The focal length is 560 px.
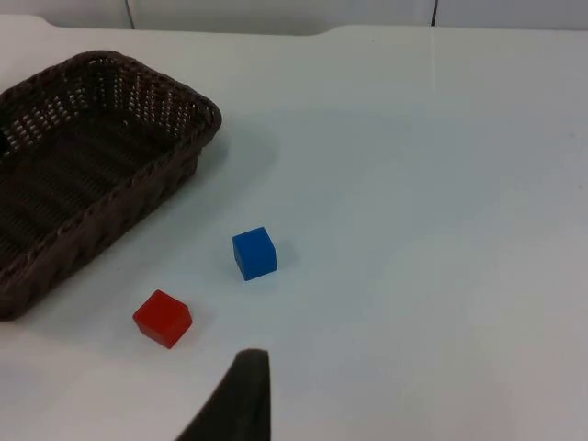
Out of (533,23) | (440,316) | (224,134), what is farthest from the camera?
(533,23)

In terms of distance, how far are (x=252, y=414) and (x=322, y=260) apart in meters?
0.40

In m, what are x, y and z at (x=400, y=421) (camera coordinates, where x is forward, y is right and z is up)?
(0.393, 0.075, -0.129)

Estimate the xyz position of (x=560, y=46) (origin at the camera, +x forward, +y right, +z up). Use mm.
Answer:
(682, 323, 230)

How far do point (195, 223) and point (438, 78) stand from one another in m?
0.34

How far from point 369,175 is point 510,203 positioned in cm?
13.2

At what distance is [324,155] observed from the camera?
572mm

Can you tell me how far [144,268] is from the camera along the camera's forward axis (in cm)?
48.6

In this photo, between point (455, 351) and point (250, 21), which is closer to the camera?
point (455, 351)

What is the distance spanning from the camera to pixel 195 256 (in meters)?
0.49

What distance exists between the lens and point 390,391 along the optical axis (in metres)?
0.41

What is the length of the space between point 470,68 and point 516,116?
3.73 inches

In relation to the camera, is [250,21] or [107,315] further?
[250,21]

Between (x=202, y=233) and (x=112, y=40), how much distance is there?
0.36m

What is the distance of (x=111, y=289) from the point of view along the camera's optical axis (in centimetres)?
47.3

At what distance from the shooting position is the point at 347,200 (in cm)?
53.1

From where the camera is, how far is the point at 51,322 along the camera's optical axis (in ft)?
1.49

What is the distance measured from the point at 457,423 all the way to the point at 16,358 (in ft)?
1.09

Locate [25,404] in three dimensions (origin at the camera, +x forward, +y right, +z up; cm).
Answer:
(41.0, -19.4, -12.2)

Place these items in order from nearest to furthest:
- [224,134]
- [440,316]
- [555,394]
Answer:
[555,394], [440,316], [224,134]

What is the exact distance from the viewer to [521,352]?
0.42 metres

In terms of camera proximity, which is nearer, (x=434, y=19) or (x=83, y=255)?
(x=83, y=255)

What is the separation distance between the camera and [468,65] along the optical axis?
66.3cm
